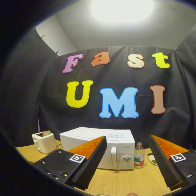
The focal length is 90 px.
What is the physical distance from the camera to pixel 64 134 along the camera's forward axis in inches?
16.78

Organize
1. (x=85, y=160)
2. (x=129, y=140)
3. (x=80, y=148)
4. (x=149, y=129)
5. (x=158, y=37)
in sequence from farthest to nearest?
(x=158, y=37), (x=149, y=129), (x=129, y=140), (x=80, y=148), (x=85, y=160)

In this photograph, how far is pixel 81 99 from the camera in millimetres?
885

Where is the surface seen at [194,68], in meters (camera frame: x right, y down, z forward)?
(0.781, -0.335, 0.371)

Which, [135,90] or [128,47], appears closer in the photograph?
[135,90]

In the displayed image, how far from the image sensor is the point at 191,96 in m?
0.432

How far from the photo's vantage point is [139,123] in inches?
26.00

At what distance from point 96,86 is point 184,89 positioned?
0.863 metres

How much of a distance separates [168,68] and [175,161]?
1.022m

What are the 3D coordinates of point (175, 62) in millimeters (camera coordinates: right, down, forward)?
(799, -487, 628)

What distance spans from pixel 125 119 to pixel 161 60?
844mm

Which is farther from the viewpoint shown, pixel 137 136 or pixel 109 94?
pixel 109 94

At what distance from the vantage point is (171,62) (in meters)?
0.665

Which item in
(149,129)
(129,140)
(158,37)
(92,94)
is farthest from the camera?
(158,37)

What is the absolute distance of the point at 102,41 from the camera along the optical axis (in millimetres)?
2013

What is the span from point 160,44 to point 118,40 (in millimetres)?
1061

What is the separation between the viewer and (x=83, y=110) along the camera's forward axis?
2.778 feet

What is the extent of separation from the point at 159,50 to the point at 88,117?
121.9 cm

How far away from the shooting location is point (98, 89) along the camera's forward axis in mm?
858

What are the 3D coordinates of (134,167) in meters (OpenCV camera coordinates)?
(0.155, 0.451, 0.323)

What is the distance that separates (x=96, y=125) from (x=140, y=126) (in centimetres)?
38.0

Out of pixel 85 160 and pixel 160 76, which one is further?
pixel 160 76

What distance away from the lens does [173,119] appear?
1.800 feet
